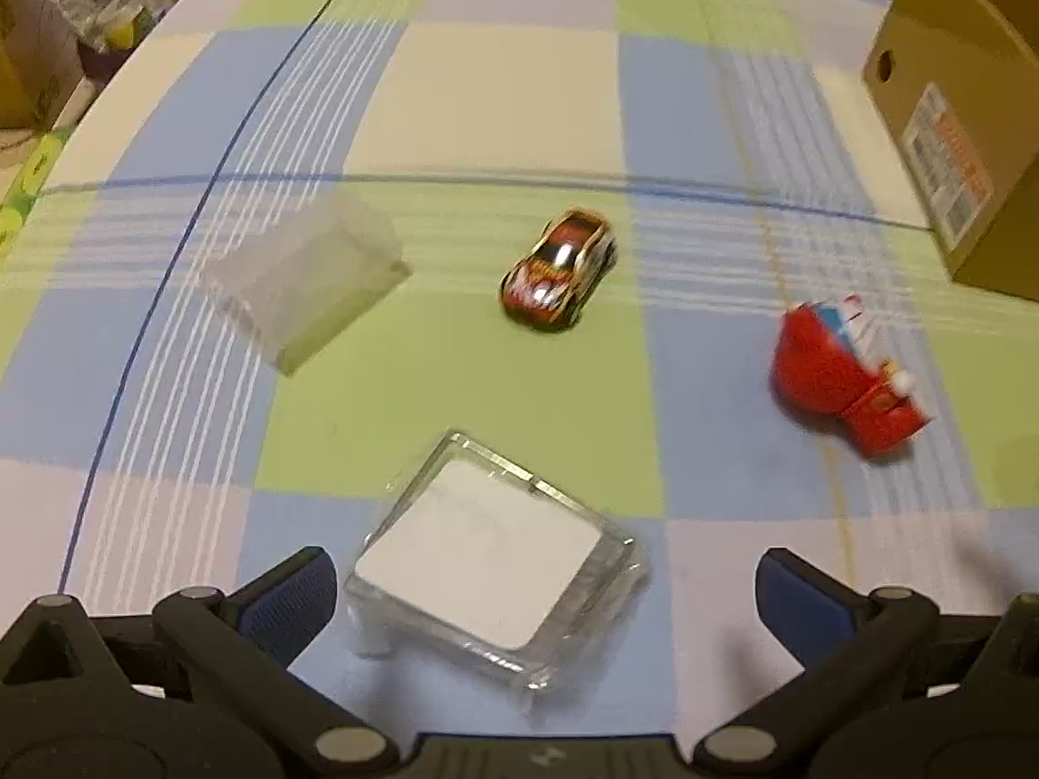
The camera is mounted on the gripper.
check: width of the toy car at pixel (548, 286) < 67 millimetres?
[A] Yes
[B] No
[A] Yes
